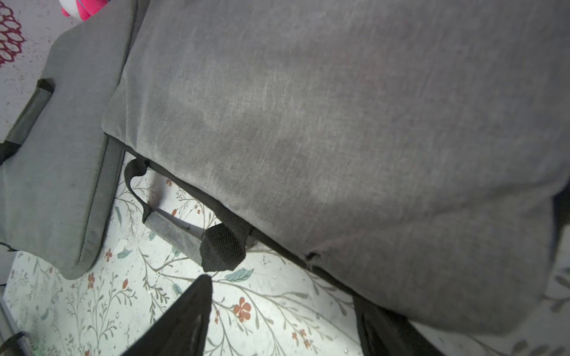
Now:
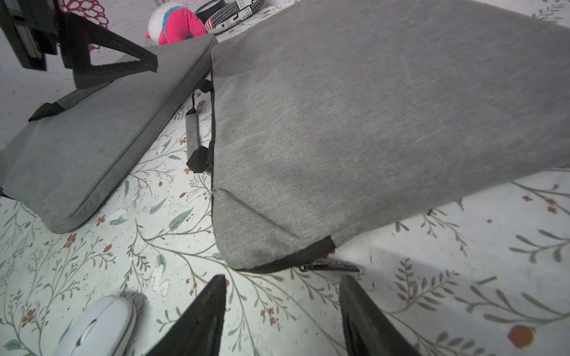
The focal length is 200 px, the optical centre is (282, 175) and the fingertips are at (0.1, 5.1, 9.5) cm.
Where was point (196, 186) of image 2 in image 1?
[184, 198]
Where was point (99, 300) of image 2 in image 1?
[136, 336]
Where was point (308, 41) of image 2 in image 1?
out of view
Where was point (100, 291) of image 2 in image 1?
[134, 327]
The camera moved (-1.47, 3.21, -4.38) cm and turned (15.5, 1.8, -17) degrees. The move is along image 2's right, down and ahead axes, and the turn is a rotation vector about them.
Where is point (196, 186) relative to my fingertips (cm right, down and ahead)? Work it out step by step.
Match in image 1: (184, 198)
Lens distortion: small
Corrected for the turn = (184, 198) rotated by (-15.5, -1.8, 17) degrees = (160, 222)
Parallax in x = 160 - 196 = -36 px
Pixels from centre = 160 - 282 = -122 px
Depth = (focal length × move right - pixels from centre × move ahead) / parallax = (200 × (-1.47) - (-122) × (-4.38)) / (-36) = (-294 - 534.36) / (-36) = -828.36 / (-36) = 23.0 cm
Right of the camera = (x - centre x) × depth / focal length = (196 - 282) × 23.0 / 200 = -9.9 cm
Down from the camera = (y - centre y) × depth / focal length = (186 - 175) × 23.0 / 200 = 1.3 cm
Offset = (right, down, depth) - fingertips = (-9.9, 1.3, 23.0) - (0.1, 5.1, 9.5) = (-10.0, -3.8, 13.5) cm
Is that point where the fingertips would close? no
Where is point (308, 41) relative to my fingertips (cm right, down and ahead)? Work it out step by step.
Match in image 1: out of view, so can't triangulate
Depth ≈ 24.3 cm
Right of the camera ≈ 3.1 cm
Down from the camera ≈ -15.3 cm
Offset = (right, down, depth) - fingertips = (3.1, -15.3, 24.3) - (0.1, 5.1, 9.5) = (3.0, -20.4, 14.8) cm
Is that point where the fingertips would close? no
